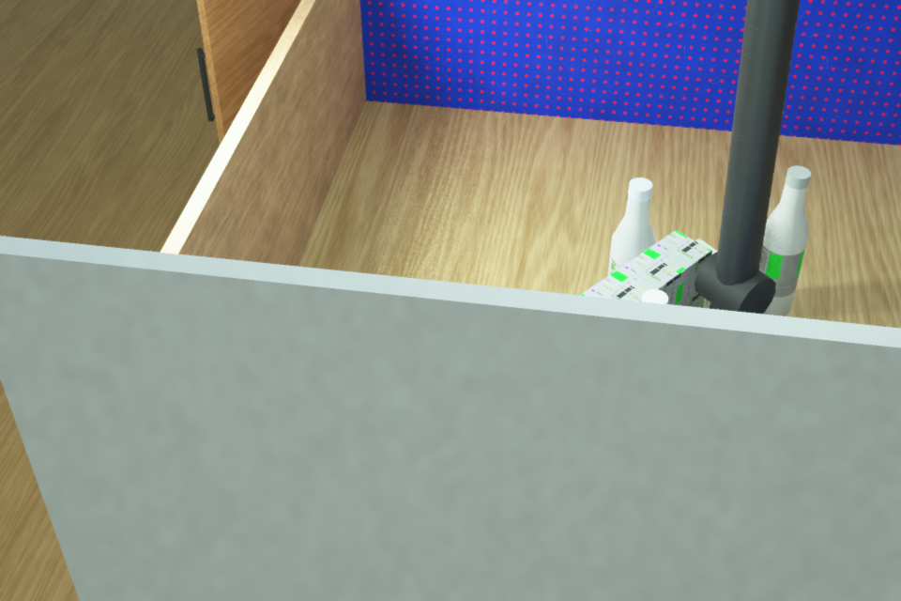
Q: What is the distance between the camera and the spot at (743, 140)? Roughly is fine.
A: about 129 cm
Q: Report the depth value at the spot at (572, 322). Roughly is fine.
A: about 84 cm
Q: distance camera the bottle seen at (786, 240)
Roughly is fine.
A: about 161 cm
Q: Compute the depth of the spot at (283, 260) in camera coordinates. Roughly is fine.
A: about 172 cm
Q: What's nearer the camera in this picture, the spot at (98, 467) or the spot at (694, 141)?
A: the spot at (98, 467)
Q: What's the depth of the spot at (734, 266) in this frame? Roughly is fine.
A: about 141 cm
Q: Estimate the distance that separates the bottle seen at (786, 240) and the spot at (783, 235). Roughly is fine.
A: about 1 cm
